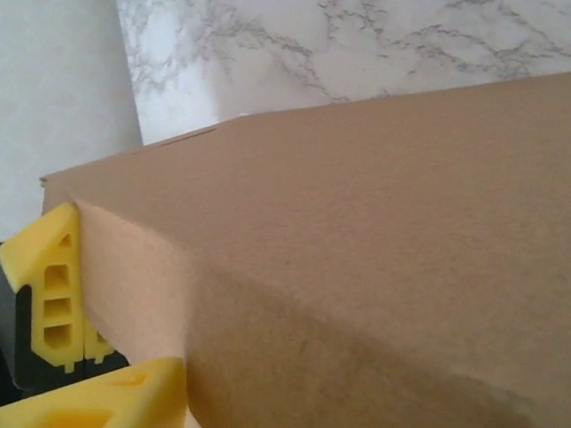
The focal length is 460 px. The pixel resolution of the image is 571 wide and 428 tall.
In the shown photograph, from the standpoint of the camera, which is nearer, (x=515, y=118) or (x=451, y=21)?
(x=515, y=118)

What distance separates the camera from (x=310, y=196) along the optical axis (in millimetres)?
113

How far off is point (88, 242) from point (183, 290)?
3.48 inches

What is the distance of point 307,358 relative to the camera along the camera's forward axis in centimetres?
6.6

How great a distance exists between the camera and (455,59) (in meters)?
0.204

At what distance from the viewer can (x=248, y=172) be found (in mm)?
157

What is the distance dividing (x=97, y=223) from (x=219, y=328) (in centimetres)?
9.1

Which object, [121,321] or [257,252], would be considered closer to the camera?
[257,252]

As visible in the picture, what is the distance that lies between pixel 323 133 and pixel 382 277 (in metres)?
0.130

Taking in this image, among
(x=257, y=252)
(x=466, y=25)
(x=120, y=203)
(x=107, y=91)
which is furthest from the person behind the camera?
(x=107, y=91)

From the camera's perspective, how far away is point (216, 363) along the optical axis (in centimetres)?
8.9

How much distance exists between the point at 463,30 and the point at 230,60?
0.221m

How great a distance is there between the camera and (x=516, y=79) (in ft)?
0.602

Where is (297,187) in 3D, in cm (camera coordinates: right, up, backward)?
(0.3, 0.7, -12.4)

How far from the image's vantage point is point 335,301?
0.066 m

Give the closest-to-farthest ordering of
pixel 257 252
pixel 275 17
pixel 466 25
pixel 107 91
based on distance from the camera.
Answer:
1. pixel 257 252
2. pixel 466 25
3. pixel 275 17
4. pixel 107 91

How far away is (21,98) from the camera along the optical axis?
0.586m

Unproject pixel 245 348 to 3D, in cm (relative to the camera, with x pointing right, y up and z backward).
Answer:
(-0.7, -2.4, -8.0)

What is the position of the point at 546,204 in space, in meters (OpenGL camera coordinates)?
(0.045, 0.002, -0.077)

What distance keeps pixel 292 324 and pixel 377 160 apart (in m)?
0.072

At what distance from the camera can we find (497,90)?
0.577 feet

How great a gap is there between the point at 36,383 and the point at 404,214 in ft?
0.518

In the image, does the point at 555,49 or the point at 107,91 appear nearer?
the point at 555,49
